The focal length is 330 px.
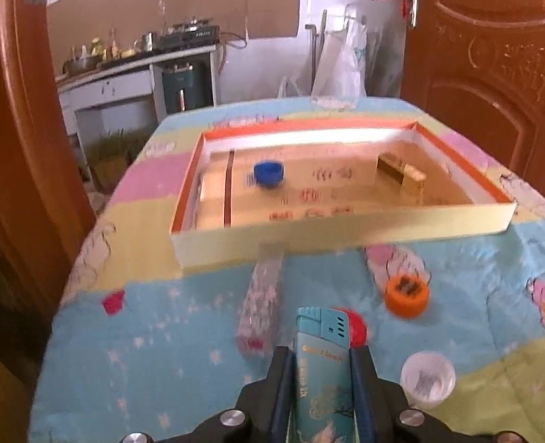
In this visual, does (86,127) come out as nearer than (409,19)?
No

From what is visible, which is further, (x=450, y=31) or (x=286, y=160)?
(x=450, y=31)

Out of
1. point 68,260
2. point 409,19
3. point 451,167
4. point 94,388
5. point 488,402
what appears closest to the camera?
point 488,402

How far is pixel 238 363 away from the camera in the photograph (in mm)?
174

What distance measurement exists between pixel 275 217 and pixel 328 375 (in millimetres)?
193

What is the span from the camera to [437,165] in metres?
0.361

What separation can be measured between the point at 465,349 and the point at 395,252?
3.85 inches

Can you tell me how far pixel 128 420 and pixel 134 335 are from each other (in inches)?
2.42

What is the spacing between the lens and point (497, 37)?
0.568 metres

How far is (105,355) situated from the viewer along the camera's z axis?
0.592 ft

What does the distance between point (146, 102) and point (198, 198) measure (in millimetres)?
1809

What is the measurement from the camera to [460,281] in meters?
0.208

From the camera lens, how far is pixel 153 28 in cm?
177.8

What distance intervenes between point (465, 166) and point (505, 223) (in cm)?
9.5

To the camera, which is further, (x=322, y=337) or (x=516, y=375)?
(x=516, y=375)

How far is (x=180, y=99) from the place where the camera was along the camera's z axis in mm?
1707

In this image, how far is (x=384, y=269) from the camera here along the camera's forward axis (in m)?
0.224

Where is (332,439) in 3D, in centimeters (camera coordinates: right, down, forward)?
(1.8, 7.3, 9.0)

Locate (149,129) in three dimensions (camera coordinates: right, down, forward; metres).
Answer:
(-0.783, -0.591, 1.892)

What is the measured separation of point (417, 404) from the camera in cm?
13.4

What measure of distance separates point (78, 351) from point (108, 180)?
6.139 ft

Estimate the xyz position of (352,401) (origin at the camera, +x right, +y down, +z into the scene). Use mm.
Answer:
(27, 63, 100)

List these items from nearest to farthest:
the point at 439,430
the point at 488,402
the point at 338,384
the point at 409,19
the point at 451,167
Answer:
the point at 439,430
the point at 338,384
the point at 488,402
the point at 451,167
the point at 409,19
